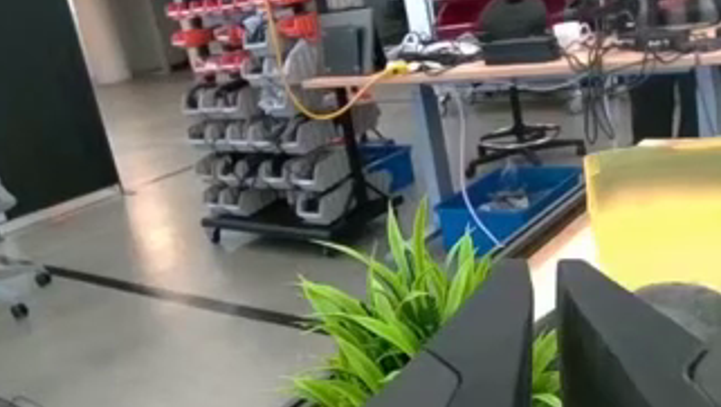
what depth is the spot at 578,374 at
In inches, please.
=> 3.4 inches.
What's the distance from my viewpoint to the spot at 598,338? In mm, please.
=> 77 millimetres.
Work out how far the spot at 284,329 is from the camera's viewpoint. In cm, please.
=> 290.6 centimetres.
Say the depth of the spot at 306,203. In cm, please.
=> 378.0 centimetres.
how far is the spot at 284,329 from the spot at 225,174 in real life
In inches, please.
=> 52.9 inches.
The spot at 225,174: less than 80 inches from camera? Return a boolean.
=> False
